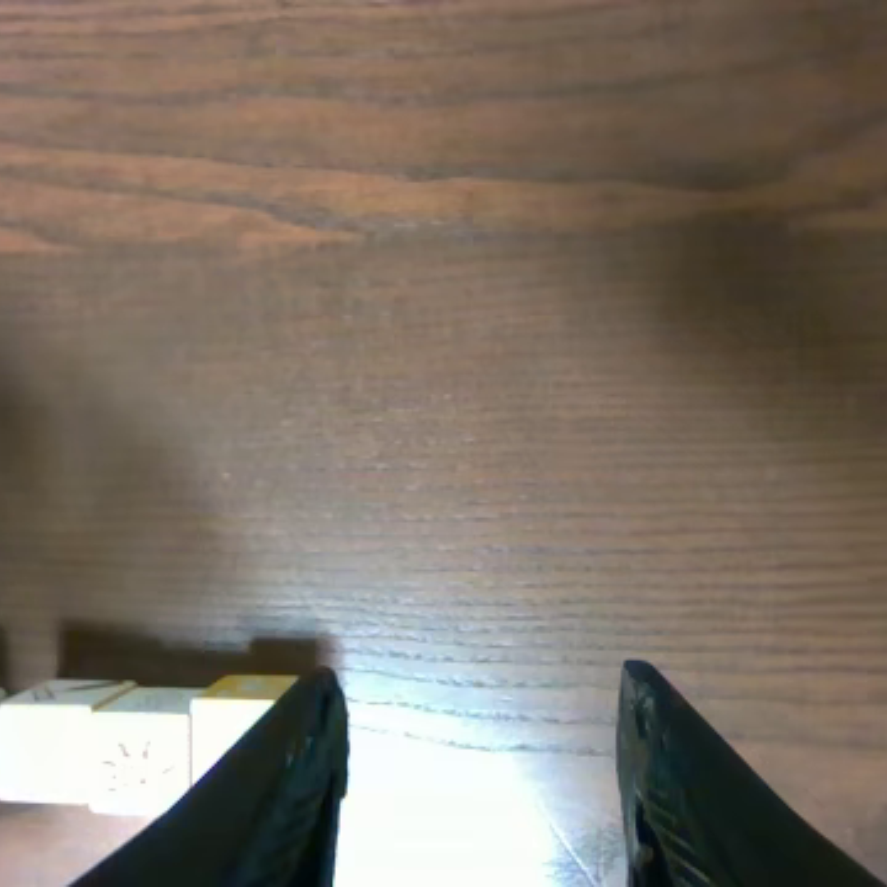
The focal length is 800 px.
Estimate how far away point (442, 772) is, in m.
0.258
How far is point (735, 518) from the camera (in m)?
0.253
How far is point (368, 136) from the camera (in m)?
0.270
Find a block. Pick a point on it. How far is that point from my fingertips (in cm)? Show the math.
Where the fingertips would meet: at (463, 733), depth ≈ 9.5 cm
Block: at (43, 767), depth ≈ 23.7 cm
Ahead = object depth − fingertip depth = 23.7 − 9.5 = 14.2 cm
Right of the fingertips ≈ -12.6 cm
Down from the fingertips ≈ 6.3 cm
Straight-line distance = √(ahead² + right² + down²) = √(14.2² + (-12.6)² + 6.3²) = 20.0 cm
